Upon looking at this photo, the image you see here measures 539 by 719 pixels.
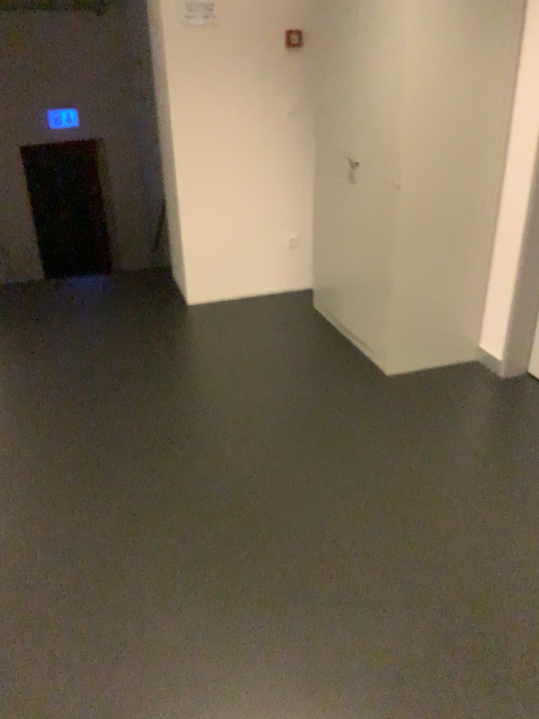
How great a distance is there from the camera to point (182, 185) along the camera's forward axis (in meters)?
3.60

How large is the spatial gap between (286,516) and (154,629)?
1.93 feet

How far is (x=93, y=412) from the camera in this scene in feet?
8.87

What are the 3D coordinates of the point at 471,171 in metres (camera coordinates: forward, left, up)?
(2.67, -0.90, 0.79)

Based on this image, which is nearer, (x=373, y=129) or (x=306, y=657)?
(x=306, y=657)

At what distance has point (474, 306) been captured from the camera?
9.76 ft

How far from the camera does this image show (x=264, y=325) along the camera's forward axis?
3564mm

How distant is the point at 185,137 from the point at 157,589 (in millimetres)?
2593

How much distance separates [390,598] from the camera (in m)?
1.75

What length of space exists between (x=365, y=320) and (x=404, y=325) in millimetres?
261

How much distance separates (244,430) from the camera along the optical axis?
8.45ft

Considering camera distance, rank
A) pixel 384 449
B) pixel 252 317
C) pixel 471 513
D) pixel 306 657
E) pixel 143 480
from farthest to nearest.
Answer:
1. pixel 252 317
2. pixel 384 449
3. pixel 143 480
4. pixel 471 513
5. pixel 306 657

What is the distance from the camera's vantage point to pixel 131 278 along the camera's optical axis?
450 cm

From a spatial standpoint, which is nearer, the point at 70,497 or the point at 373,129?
the point at 70,497

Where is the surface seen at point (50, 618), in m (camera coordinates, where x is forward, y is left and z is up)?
(1.70, 0.61, -0.75)

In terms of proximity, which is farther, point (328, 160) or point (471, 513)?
point (328, 160)

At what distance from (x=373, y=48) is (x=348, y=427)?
1.65m

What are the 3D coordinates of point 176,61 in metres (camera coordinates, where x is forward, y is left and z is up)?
(3.35, 0.51, 1.61)

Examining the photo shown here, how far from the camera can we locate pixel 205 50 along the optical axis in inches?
131

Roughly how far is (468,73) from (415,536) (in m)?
1.84

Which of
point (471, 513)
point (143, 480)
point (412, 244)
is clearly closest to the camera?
point (471, 513)

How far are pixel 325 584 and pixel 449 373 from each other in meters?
1.53

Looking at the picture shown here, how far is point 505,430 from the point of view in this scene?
2.54m
